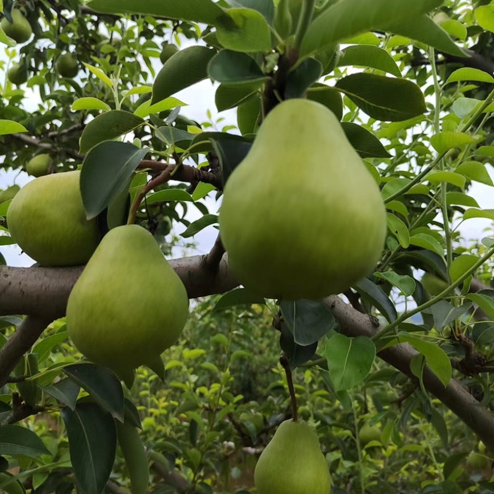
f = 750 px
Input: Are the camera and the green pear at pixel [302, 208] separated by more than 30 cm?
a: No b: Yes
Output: b
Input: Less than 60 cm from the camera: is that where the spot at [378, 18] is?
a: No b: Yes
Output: b
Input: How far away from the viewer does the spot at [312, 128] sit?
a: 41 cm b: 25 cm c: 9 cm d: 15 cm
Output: a
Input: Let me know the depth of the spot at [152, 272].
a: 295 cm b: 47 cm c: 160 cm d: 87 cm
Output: b
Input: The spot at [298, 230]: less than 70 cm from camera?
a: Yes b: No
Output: a
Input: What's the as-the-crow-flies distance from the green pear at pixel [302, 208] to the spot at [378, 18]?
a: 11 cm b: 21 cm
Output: a
